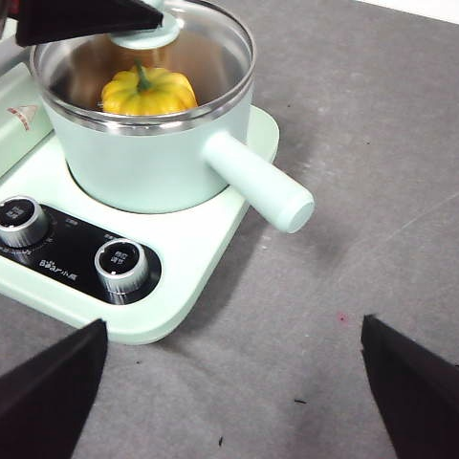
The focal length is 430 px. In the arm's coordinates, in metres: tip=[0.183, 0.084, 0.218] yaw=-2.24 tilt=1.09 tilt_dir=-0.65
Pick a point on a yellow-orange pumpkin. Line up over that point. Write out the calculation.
Yellow-orange pumpkin: at (148, 90)
Going straight down, the gripper lands: below the image
Offset right in the image ≈ -0.070 m
Offset up in the image ≈ 0.250 m
Image right, in the arm's axes = (cos(yaw), sin(yaw)) = (cos(-2.24), sin(-2.24)) = (-0.620, -0.784)
Image up, in the arm's axes = (-sin(yaw), cos(yaw)) = (0.784, -0.620)
Move = offset right * image right + offset up * image up = -0.070 * (-0.620, -0.784) + 0.250 * (0.784, -0.620) = (0.239, -0.100) m
Target = tip + move = (0.183, 0.084) + (0.239, -0.100) = (0.422, -0.016) m
Length of the move = sqrt(0.239^2 + (-0.100)^2) = 0.259 m
Already lined up (within 0.02 m)? 0.259 >= 0.02, so no
